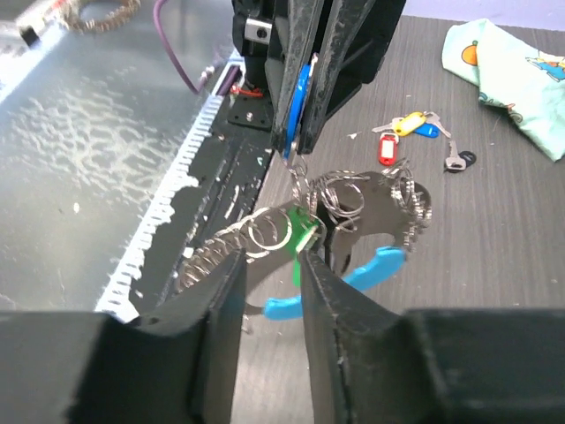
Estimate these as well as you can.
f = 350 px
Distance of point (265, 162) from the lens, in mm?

Somewhere near 472 mm.

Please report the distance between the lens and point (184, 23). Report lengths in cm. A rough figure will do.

It's roughly 65 cm from the lens.

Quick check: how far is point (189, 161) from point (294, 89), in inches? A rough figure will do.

Roughly 14 in in a straight line.

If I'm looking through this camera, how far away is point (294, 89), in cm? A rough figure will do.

I'd estimate 13 cm.

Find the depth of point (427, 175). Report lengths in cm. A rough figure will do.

Approximately 45 cm.

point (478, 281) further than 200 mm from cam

yes

